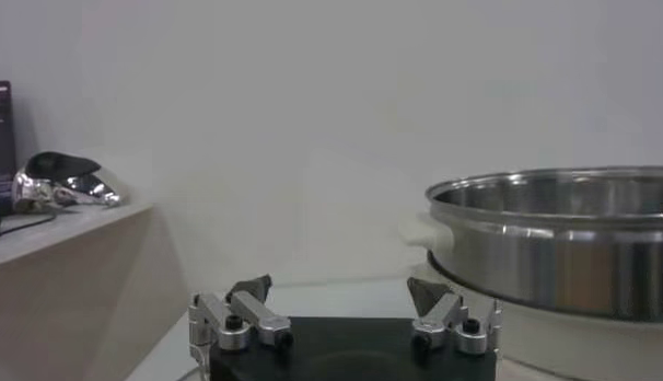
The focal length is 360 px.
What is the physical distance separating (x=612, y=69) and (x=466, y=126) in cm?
27.5

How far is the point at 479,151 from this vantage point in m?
0.688

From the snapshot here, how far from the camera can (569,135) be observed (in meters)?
0.676

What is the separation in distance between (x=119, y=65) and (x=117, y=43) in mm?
40

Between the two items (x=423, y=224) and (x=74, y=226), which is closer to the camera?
(x=423, y=224)

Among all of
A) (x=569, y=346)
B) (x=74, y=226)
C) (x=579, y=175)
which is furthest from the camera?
(x=74, y=226)

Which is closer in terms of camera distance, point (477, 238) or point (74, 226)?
point (477, 238)

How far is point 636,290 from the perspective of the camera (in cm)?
24.6

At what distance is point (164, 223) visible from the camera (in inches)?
29.02

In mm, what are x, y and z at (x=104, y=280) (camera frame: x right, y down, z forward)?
(-491, 195, 766)

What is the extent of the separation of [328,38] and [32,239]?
0.553 m

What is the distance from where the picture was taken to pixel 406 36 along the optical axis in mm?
661

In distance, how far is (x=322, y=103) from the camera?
2.249ft

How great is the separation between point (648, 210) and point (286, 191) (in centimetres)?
54.7

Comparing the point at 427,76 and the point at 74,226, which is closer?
the point at 74,226

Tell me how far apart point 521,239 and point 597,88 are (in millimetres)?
560

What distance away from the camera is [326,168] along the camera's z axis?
0.704 m

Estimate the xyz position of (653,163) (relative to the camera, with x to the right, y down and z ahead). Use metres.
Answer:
(0.605, -0.050, 0.674)

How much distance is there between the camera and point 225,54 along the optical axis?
67.8 cm

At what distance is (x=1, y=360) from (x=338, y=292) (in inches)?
32.12

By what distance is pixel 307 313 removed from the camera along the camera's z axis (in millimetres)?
610

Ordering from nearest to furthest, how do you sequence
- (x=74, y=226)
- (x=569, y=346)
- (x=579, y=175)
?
(x=569, y=346), (x=579, y=175), (x=74, y=226)

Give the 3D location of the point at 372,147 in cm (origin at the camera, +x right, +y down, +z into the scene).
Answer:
(7.9, -8.3, 69.5)
